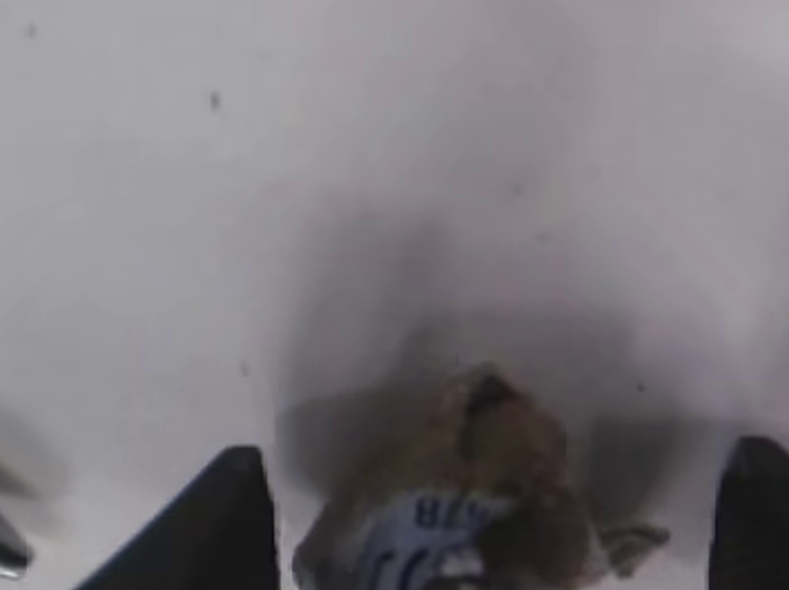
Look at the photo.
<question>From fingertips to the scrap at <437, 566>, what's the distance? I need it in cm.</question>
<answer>Approx. 2.0 cm</answer>
